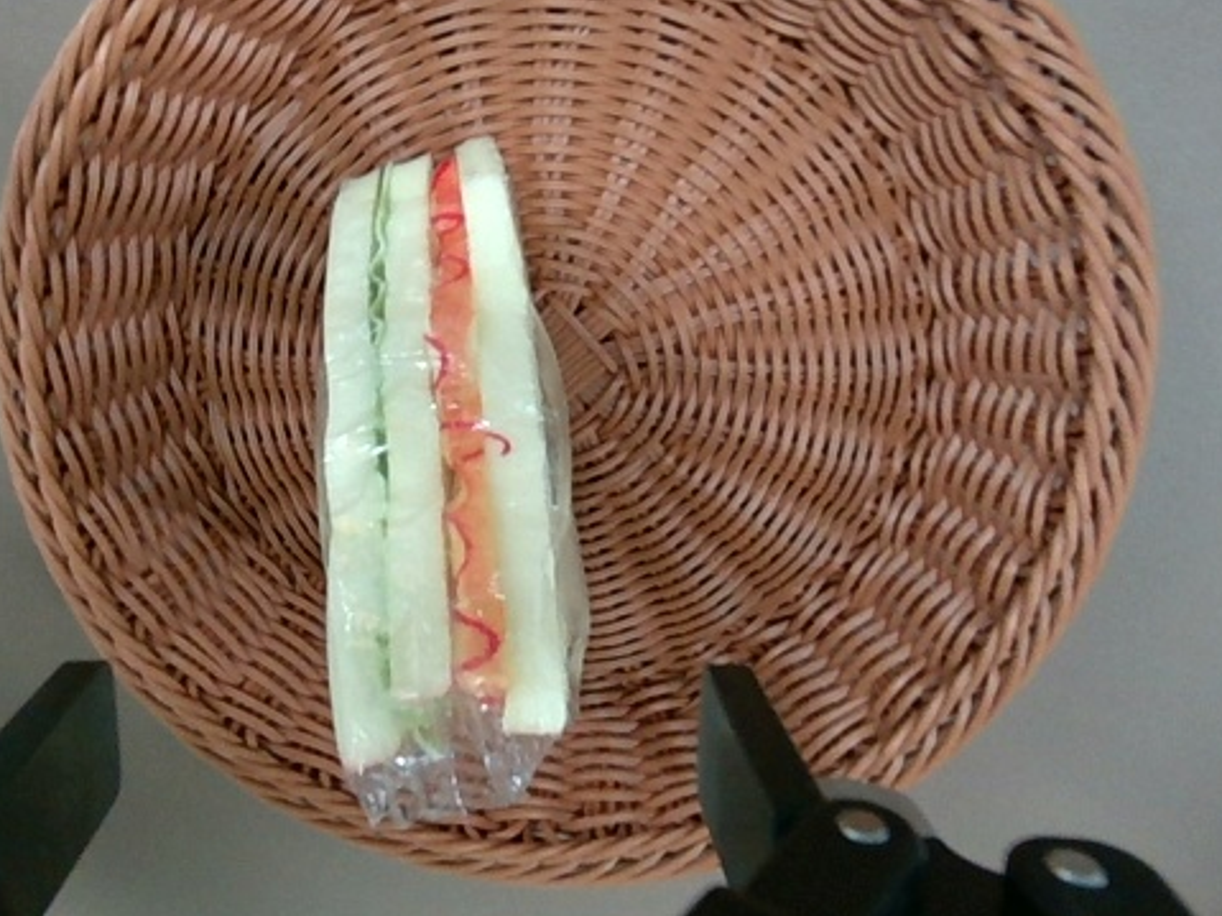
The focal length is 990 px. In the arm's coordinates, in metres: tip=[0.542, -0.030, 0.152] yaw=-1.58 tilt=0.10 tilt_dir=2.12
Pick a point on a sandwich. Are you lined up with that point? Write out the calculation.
Sandwich: pixel (437, 465)
Where the gripper would land: (444, 576)
Offset right in the image ≈ -0.003 m
Offset up in the image ≈ 0.018 m
Image right, in the arm's axes = (cos(yaw), sin(yaw)) = (cos(-1.58), sin(-1.58)) = (-0.009, -1.000)
Image up, in the arm's axes = (-sin(yaw), cos(yaw)) = (1.000, -0.009)
Move = offset right · image right + offset up · image up = -0.003 · (-0.009, -1.000) + 0.018 · (1.000, -0.009) = (0.018, 0.003) m
New position = tip + move = (0.542, -0.030) + (0.018, 0.003) = (0.560, -0.027) m
Length of the move = √(0.018² + 0.003²) = 0.018 m
Lined up (within 0.02 m)? 0.018 < 0.02, so yes
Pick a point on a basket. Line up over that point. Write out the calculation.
Basket: pixel (840, 248)
Where the gripper would land: (444, 576)
Offset right in the image ≈ 0.100 m
Offset up in the image ≈ 0.057 m
Image right, in the arm's axes = (cos(yaw), sin(yaw)) = (cos(-1.58), sin(-1.58)) = (-0.009, -1.000)
Image up, in the arm's axes = (-sin(yaw), cos(yaw)) = (1.000, -0.009)
Move = offset right · image right + offset up · image up = 0.100 · (-0.009, -1.000) + 0.057 · (1.000, -0.009) = (0.056, -0.101) m
New position = tip + move = (0.542, -0.030) + (0.056, -0.101) = (0.598, -0.131) m
Length of the move = √(0.056² + (-0.101)²) = 0.115 m
Lined up already (within 0.02 m)? 0.115 ≥ 0.02, so no
